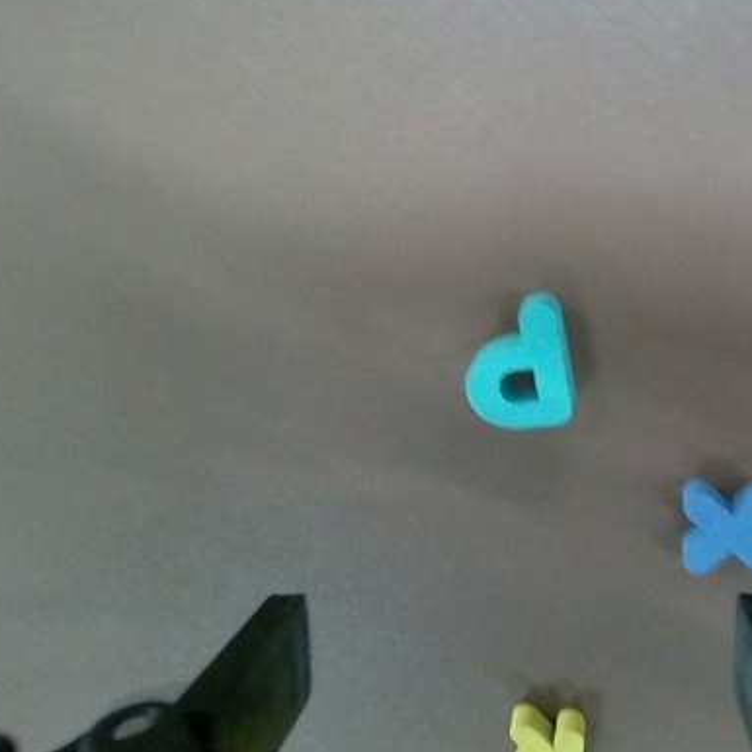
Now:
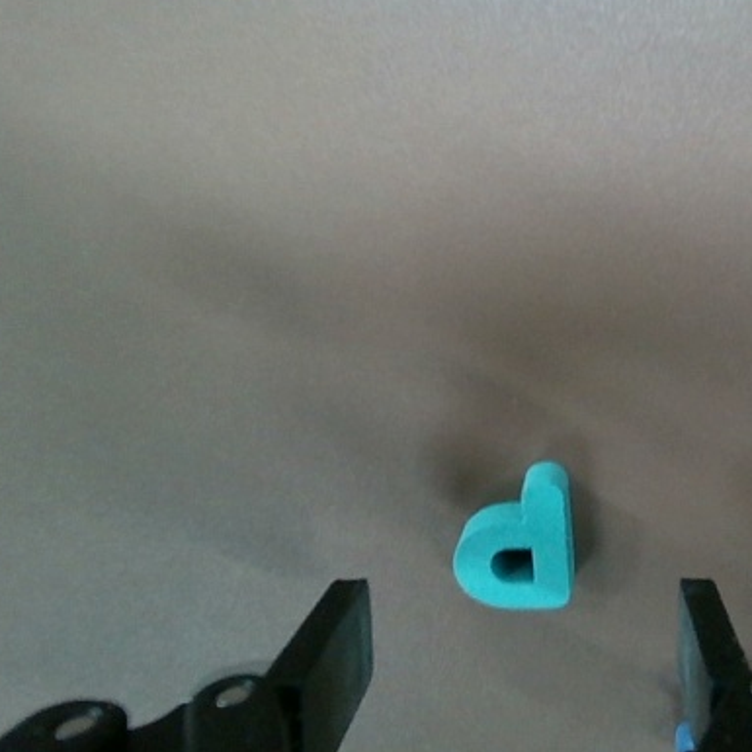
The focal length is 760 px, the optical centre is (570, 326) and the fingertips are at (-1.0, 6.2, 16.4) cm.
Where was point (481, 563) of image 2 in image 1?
[490, 387]
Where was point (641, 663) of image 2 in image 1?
[644, 475]
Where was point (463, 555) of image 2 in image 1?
[474, 381]
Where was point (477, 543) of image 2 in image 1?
[485, 369]
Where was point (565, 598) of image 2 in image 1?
[568, 415]
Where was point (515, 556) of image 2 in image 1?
[519, 378]
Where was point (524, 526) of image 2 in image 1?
[525, 351]
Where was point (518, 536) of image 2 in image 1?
[520, 360]
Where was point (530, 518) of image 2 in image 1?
[529, 344]
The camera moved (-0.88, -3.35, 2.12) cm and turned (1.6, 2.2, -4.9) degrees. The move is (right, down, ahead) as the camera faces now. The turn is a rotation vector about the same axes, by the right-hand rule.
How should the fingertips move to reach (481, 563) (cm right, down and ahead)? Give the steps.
Same point in image 1: (490, 387)
Lens distortion: small
With the camera's turn undone = (490, 387) rotated by (-1.6, -2.2, 4.9) degrees = (454, 400)
Disparity in y = 400 - 563 = -163 px
Pixels from centre = 400 - 326 = 74 px
Depth = (focal length · move down - pixels from centre · move ahead) / disparity = (760 · (-3.35) - 74 · 2.12) / (-163) = (-2546 - 156.88) / (-163) = -2702.88 / (-163) = 16.6 cm
Right of the camera = (x - centre x) · depth / focal length = (481 - 570) · 16.6 / 760 = -1.9 cm
Down from the camera = (y - centre y) · depth / focal length = (563 - 326) · 16.6 / 760 = 5.2 cm
Offset = (right, down, depth) - fingertips = (-1.9, 5.2, 16.6) - (-1.0, 6.2, 16.4) = (-0.9, -1.0, 0.2) cm
Would the fingertips close on that exact spot? maybe
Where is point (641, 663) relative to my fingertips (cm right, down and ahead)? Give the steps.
Same point in image 1: (644, 475)
Lens distortion: small
With the camera's turn undone = (644, 475) rotated by (-1.6, -2.2, 4.9) degrees = (601, 501)
Disparity in y = 501 - 663 = -162 px
Pixels from centre = 501 - 326 = 175 px
Depth = (focal length · move down - pixels from centre · move ahead) / disparity = (760 · (-3.35) - 175 · 2.12) / (-162) = (-2546 - 371) / (-162) = -2917 / (-162) = 18.0 cm
Right of the camera = (x - centre x) · depth / focal length = (641 - 570) · 18.0 / 760 = 1.7 cm
Down from the camera = (y - centre y) · depth / focal length = (663 - 326) · 18.0 / 760 = 8.0 cm
Offset = (right, down, depth) - fingertips = (1.7, 8.0, 18.0) - (-1.0, 6.2, 16.4) = (2.7, 1.8, 1.6) cm
Would the fingertips close on that exact spot? no
